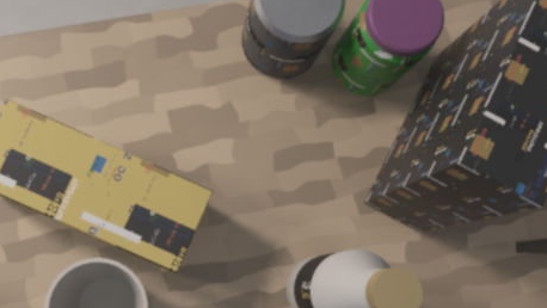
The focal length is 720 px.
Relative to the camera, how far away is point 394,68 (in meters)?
0.591

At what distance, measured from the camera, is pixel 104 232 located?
0.534 meters

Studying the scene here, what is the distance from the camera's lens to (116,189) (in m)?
0.541

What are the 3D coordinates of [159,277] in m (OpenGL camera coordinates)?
(-0.101, -0.109, -0.626)

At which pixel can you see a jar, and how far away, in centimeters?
[387,36], 55.7 centimeters

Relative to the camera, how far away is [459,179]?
472 millimetres

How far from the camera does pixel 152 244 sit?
0.537m

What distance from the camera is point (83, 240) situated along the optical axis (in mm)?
623

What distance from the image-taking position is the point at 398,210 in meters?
0.625

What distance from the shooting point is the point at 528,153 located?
1.472 ft

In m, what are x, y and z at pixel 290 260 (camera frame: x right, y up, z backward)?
(0.015, -0.097, -0.644)
